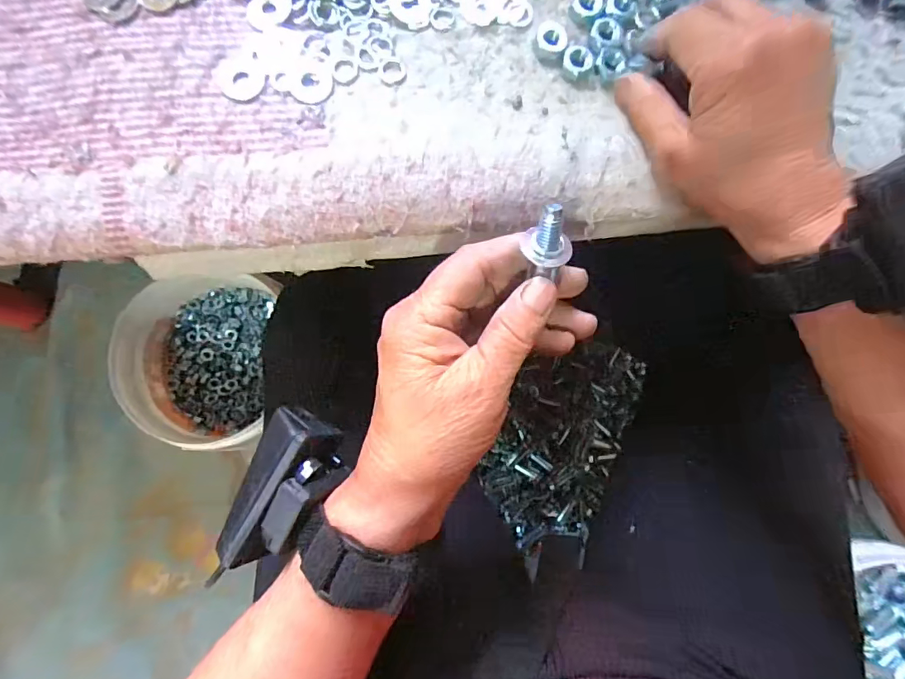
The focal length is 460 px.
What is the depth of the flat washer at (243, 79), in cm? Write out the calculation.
Opposite edges: (214, 77), (266, 77)
True span ≈ 2.6 cm
Apparent span = 266 − 214 = 52 px
Depth = focal length × true span ÷ apparent span = 460 × 2.6 ÷ 52 = 23.0 cm
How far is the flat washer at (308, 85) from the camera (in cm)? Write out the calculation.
Opposite edges: (288, 83), (334, 83)
True span ≈ 2.3 cm
Apparent span = 334 − 288 = 46 px
Depth = focal length × true span ÷ apparent span = 460 × 2.3 ÷ 46 = 23.0 cm
